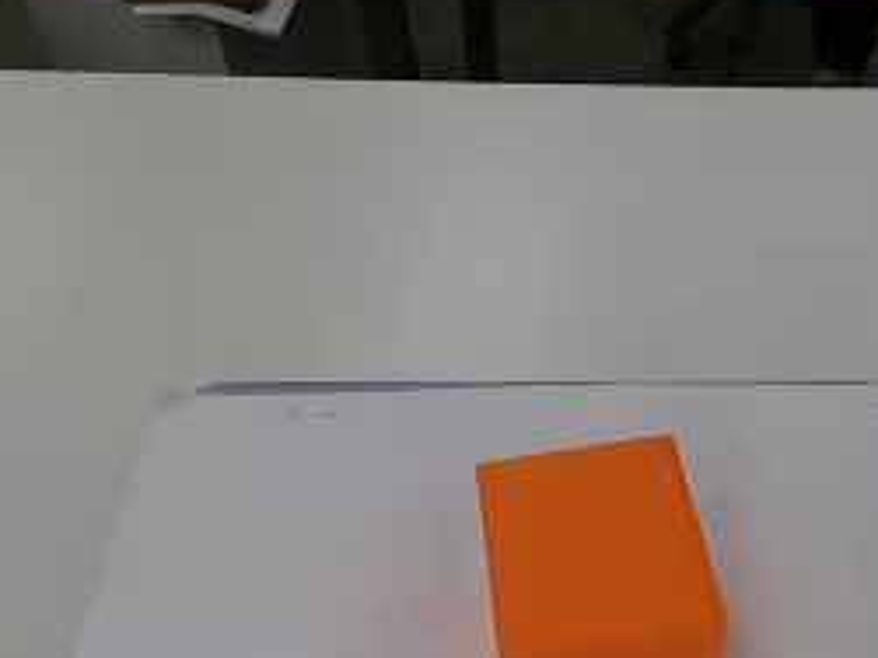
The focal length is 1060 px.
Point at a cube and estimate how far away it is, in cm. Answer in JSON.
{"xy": [599, 558], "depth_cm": 23.9}
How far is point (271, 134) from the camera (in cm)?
73.3
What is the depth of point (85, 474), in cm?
52.9
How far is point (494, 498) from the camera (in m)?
0.251
